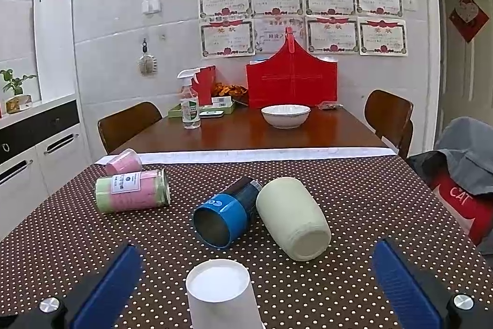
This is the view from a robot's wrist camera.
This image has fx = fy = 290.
Would it be a mistake to describe the white paper cup seen at x=226, y=316 as being to the left of the pink-green jar in this photo?
[A] no
[B] yes
B

Would moving the pink cup seen at x=123, y=161 a bit to the left, as the camera sees it, bring it sideways closer to the pale green cup seen at x=295, y=219?
[A] no
[B] yes
A

Put a dot at the midpoint of the pink cup seen at x=123, y=161 and the pale green cup seen at x=295, y=219: is the pale green cup seen at x=295, y=219 to the dot's right or left?
[A] left
[B] right
B

In a top-to-bottom list of what's in the photo, would the white paper cup seen at x=226, y=316 be placed ahead of the pink-green jar?
[A] yes
[B] no
B

With the gripper at the image centre, which of its sides is less likely to bump the pink-green jar, right or left?
[A] left
[B] right
B

